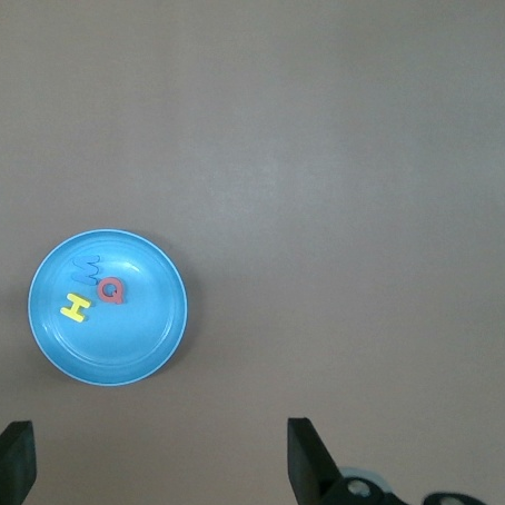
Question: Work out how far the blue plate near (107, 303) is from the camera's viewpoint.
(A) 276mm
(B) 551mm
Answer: (B)

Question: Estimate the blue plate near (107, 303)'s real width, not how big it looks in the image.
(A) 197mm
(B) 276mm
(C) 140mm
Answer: (A)

